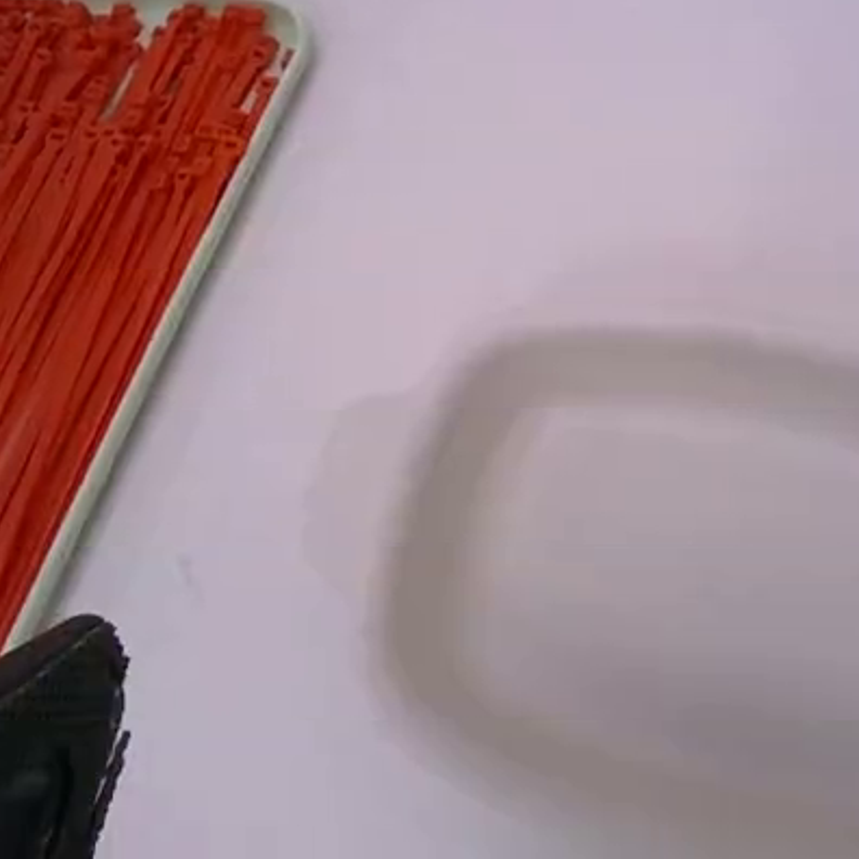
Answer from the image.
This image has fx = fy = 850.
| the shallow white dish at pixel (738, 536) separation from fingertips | 7.2 inches |
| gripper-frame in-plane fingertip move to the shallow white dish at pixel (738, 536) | right: 2.6 inches, then down: 3.7 inches |
